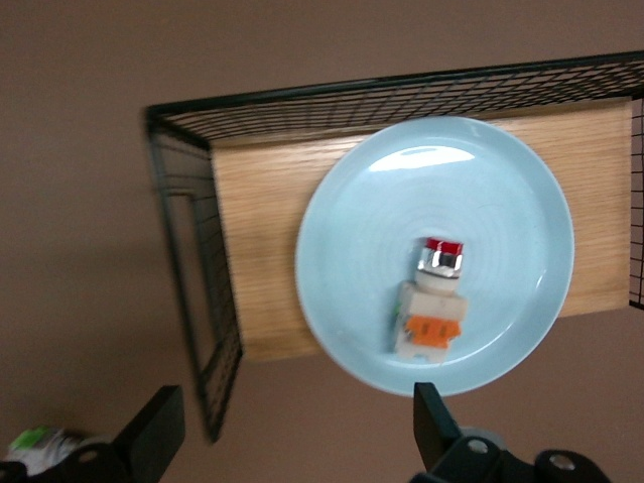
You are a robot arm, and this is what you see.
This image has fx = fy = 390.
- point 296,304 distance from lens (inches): 11.4
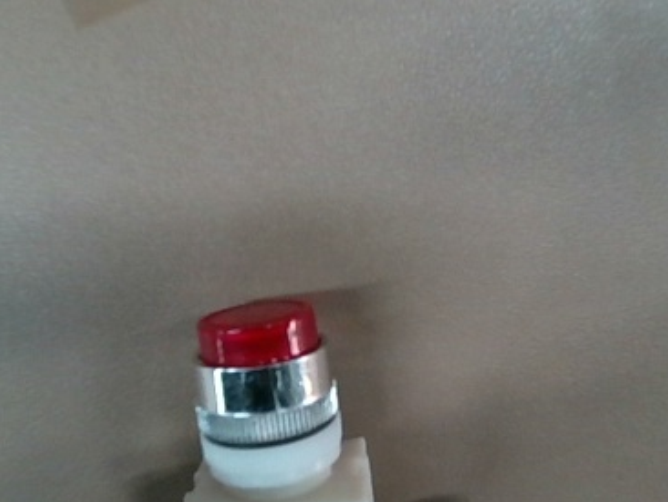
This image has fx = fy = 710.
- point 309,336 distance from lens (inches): 5.1
